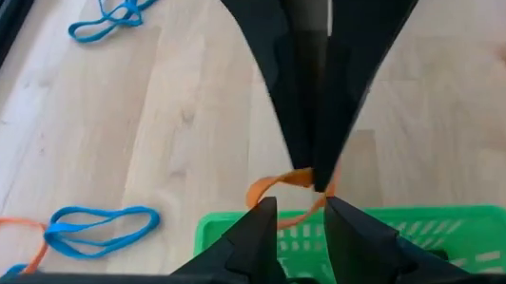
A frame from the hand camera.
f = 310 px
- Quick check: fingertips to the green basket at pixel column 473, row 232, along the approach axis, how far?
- Roughly 3.9 centimetres.
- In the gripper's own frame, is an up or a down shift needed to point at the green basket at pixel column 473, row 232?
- Move down.
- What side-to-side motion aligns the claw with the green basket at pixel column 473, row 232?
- 9.2 centimetres right or so.
